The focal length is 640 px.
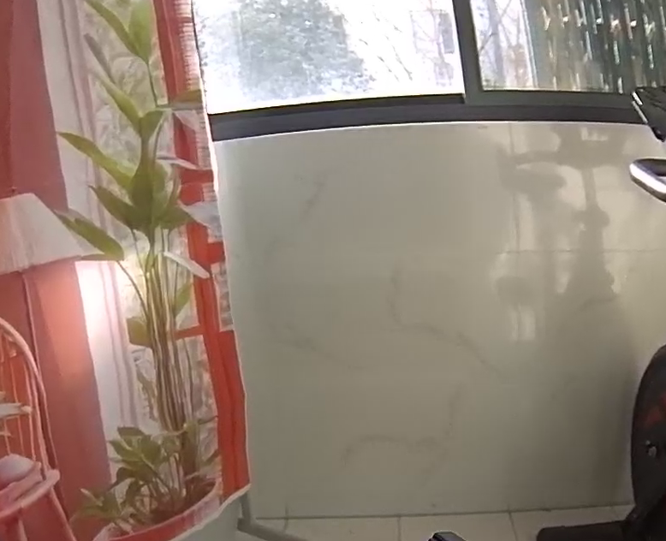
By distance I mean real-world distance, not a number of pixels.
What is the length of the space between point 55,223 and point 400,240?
2.552 ft

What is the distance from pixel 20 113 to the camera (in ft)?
3.024

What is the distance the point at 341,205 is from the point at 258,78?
0.390 metres

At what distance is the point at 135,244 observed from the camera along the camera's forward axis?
1.131 m

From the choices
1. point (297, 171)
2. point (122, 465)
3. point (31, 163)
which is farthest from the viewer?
point (297, 171)

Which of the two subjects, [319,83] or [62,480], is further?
[319,83]

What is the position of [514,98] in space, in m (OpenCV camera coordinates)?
(0.447, -0.427, 1.481)

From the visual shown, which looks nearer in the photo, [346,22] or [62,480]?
[62,480]

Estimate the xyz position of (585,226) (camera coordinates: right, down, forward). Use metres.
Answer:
(0.610, -0.124, 1.456)

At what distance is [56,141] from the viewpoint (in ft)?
3.220

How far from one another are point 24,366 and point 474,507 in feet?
3.827

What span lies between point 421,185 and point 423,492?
2.489ft

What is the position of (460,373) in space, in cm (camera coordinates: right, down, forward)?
(30.9, 23.8, 150.8)

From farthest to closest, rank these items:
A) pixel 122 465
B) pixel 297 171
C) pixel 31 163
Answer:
1. pixel 297 171
2. pixel 122 465
3. pixel 31 163

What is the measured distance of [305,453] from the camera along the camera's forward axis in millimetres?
1535

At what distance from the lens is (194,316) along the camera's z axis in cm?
126.3

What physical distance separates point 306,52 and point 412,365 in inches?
31.49

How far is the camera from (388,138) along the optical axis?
1.439 m

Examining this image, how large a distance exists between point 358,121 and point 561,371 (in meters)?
0.762

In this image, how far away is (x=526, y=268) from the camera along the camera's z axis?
58.01 inches

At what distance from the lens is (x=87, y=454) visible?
103.6cm

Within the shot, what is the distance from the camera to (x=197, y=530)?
1235mm

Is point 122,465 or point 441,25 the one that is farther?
point 441,25
